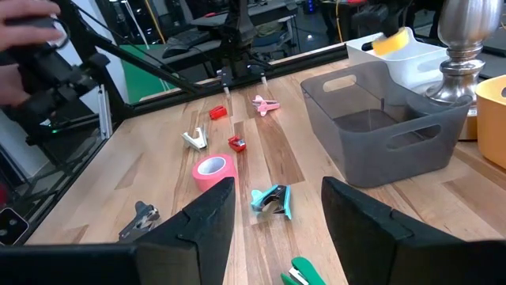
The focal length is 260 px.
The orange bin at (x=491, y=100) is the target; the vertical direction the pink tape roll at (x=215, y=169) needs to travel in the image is up.
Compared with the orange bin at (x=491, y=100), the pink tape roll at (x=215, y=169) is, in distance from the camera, farther.
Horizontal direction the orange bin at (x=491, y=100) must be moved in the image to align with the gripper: left.
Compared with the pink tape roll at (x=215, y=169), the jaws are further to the right in the image.
